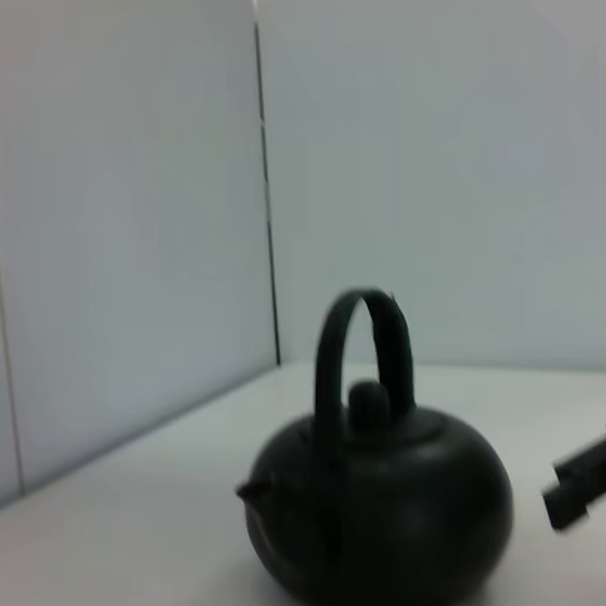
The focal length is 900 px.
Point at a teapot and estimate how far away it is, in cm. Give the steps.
Location: (380, 509)
Opposite edges: (253, 546), (450, 415)
Apparent size = √((450 − 253)² + (546 − 415)²) = 237 px
True size ≈ 11.9 cm
Distance from the camera = focal length × true size ÷ apparent size = 900 × 11.9 ÷ 237 = 45.2 cm
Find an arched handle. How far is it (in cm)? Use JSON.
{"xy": [390, 328], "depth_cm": 48.6}
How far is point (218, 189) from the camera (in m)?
0.899
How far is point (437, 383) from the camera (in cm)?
86.8
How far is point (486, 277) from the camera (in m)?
0.896
